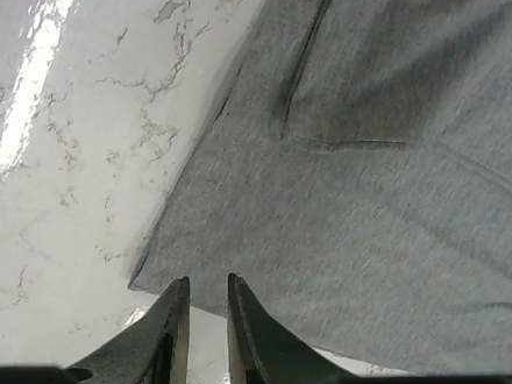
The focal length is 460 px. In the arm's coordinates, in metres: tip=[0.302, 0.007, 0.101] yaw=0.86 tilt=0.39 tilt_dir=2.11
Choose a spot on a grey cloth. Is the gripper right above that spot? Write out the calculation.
Grey cloth: pixel (379, 176)
Going straight down, the gripper lands at: (185, 181)
Error right in the picture ~ 0.103 m
Error up in the picture ~ -0.003 m
Picture right, in the arm's axes = (cos(yaw), sin(yaw)) = (cos(0.86), sin(0.86)) = (0.652, 0.758)
Picture up, in the arm's axes = (-sin(yaw), cos(yaw)) = (-0.758, 0.652)
Move = error right * picture right + error up * picture up = 0.103 * (0.652, 0.758) + (-0.003) * (-0.758, 0.652) = (0.069, 0.076) m
Goal = tip + move = (0.302, 0.007) + (0.069, 0.076) = (0.371, 0.083) m
Distance to move = sqrt(0.069**2 + 0.076**2) = 0.103 m
Lined up (within 0.02 m)? 0.103 >= 0.02, so no
